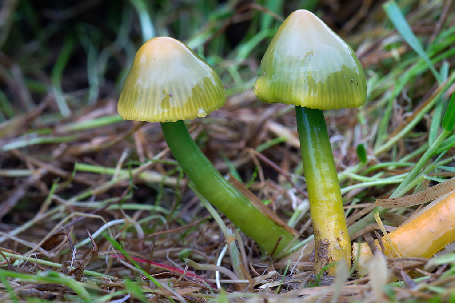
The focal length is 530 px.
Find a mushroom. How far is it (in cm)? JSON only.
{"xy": [312, 91], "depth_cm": 9.7}
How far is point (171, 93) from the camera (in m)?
0.102
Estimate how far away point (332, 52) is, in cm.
9.9
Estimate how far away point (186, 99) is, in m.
0.102
